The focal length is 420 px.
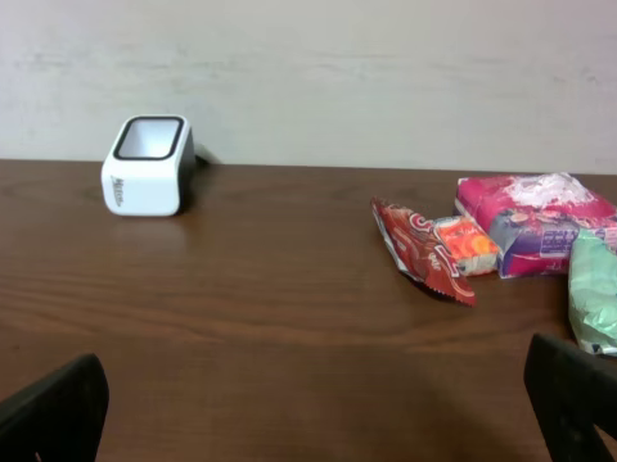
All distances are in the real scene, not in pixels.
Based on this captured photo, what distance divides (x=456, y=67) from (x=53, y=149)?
58.2 centimetres

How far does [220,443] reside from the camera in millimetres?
255

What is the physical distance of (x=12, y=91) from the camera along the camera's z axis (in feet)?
1.875

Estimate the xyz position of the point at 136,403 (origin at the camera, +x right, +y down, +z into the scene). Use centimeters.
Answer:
(-11.5, 11.6, 27.8)

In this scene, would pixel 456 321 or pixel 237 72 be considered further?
pixel 237 72

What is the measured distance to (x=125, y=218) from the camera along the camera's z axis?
486 mm

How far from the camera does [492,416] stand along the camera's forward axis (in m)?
0.273

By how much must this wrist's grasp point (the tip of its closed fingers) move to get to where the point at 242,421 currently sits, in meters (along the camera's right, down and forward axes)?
(-0.041, 0.088, 0.173)

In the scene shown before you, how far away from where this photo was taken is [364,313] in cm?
35.5

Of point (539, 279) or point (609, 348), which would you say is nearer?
point (609, 348)

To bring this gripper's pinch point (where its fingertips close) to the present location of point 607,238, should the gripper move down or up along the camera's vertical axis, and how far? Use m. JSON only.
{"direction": "up", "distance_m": 0.028}

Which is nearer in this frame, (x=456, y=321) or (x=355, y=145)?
(x=456, y=321)

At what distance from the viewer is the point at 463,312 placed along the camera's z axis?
1.173 feet

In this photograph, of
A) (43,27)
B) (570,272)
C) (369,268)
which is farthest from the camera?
(43,27)

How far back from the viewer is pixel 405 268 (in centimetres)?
39.1

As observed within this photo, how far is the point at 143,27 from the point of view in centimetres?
51.8

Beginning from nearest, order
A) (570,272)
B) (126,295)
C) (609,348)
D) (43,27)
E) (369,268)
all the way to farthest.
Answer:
(609,348)
(570,272)
(126,295)
(369,268)
(43,27)

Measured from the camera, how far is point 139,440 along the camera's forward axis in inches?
10.03

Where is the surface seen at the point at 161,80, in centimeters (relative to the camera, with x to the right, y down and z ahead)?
(-19.6, -20.2, 55.1)

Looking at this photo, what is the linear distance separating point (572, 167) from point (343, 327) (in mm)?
457

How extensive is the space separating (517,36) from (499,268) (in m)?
0.303

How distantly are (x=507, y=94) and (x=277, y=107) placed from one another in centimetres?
30.0

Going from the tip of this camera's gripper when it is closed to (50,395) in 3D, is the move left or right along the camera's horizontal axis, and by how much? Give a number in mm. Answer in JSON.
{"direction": "left", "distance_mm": 47}

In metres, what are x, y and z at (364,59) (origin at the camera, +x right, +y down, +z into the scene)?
(0.070, -0.216, 0.524)

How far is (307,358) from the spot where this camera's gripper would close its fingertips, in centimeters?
22.6

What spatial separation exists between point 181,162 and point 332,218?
186 mm

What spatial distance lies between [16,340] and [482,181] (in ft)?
1.522
